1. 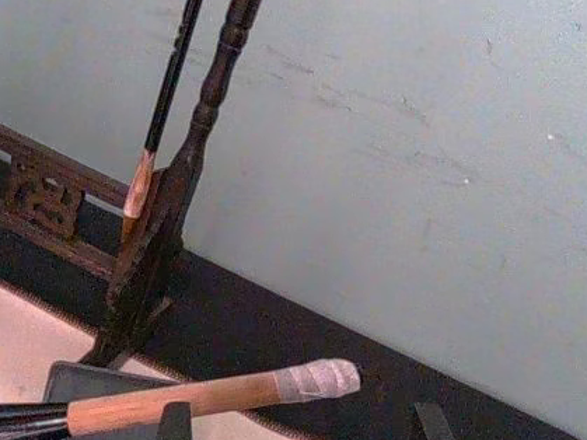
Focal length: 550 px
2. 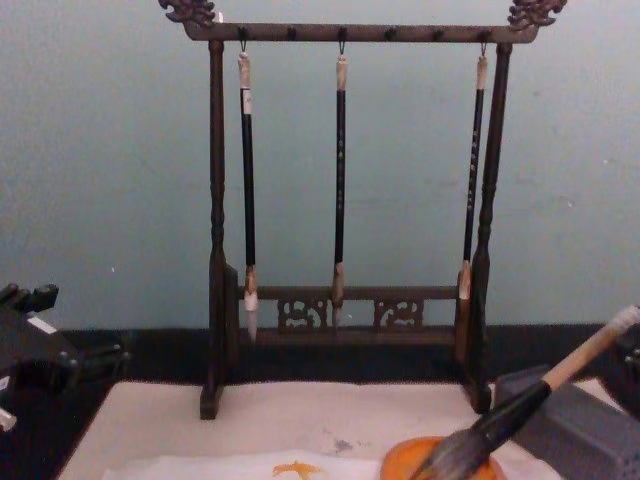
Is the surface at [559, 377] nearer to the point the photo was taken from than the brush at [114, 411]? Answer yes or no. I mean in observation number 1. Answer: no
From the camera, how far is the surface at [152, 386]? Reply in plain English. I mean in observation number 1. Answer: 25.6 centimetres, roughly.
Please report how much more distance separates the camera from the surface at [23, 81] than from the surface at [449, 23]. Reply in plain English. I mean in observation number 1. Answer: by 9.7 centimetres
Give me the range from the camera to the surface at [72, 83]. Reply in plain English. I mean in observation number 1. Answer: It's about 47.7 centimetres away.
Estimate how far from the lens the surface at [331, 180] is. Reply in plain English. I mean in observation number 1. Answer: Roughly 44.6 centimetres.
